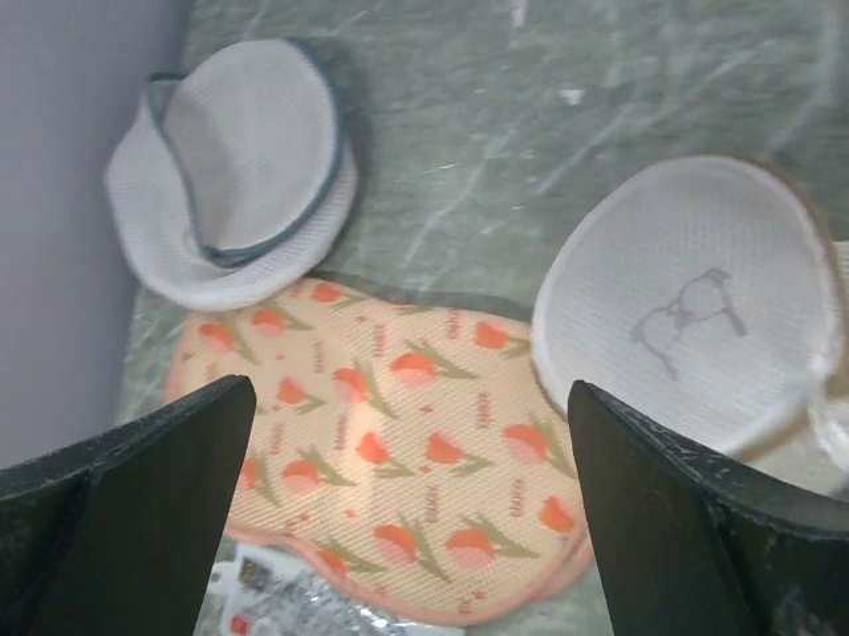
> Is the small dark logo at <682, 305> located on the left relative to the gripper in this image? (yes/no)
no
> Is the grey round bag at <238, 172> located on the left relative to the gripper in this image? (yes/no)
yes
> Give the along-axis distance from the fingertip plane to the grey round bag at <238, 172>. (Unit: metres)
Approximately 0.270 m.
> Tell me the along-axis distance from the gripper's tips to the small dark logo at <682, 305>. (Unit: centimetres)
Approximately 11.1 cm.
